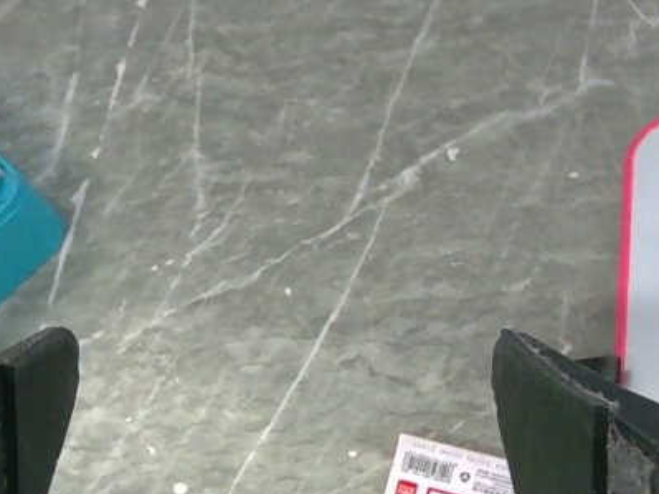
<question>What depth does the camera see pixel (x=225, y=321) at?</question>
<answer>Approx. 17.3 in</answer>
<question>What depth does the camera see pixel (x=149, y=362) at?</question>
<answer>Approx. 17.1 in</answer>
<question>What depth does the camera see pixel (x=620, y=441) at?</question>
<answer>Approx. 3.5 in</answer>
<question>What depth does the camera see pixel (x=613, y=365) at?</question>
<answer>Approx. 13.9 in</answer>
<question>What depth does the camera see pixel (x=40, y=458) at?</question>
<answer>Approx. 5.1 in</answer>
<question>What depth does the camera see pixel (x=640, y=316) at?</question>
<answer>Approx. 14.6 in</answer>
